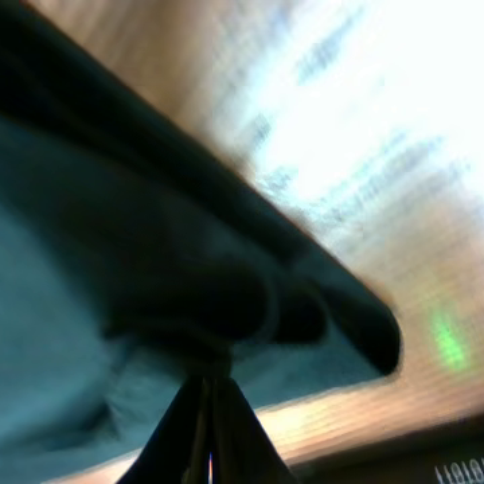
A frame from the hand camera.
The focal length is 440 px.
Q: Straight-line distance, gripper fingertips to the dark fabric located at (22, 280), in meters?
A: 0.059 meters
